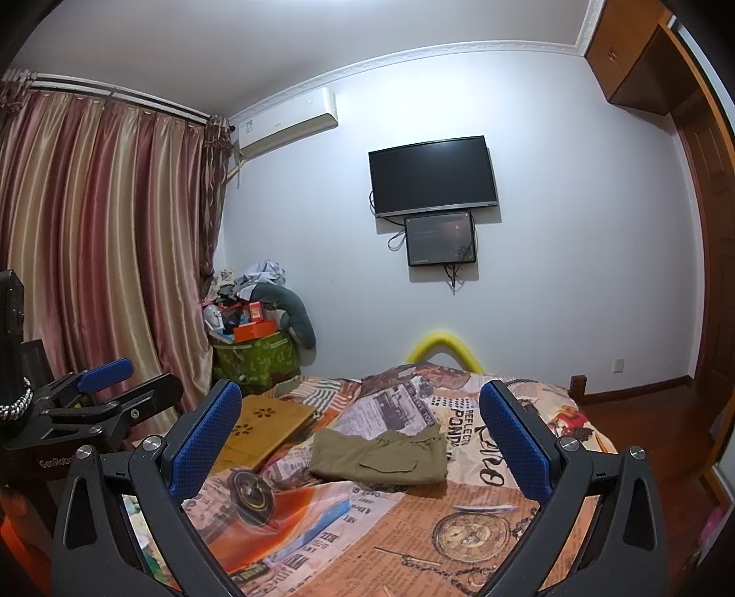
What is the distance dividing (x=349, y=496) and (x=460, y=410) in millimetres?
428

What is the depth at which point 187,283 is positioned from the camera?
1.678 metres

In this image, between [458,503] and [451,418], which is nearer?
[458,503]

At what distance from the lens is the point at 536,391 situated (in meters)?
0.695

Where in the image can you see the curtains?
(101,257)

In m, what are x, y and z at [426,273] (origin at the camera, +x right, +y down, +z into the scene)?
(0.405, -0.186, 1.665)

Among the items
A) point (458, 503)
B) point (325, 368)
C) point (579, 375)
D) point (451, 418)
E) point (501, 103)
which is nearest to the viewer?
point (458, 503)

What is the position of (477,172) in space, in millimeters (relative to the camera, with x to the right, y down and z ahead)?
(683, -760, 1399)

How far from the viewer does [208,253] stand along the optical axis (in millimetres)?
2003

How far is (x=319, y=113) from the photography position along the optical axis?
1603 mm

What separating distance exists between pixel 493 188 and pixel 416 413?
4.232 feet

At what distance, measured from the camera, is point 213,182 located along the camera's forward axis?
76.63 inches

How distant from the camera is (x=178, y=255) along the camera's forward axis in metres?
1.623

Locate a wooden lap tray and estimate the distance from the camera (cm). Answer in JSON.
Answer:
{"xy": [266, 425], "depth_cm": 88.2}

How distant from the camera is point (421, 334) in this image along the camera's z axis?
1.725 m

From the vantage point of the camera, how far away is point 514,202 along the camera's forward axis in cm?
140.8

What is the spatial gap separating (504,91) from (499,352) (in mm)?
1708

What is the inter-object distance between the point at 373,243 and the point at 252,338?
3.129 ft

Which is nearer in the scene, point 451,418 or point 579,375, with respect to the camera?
point 451,418
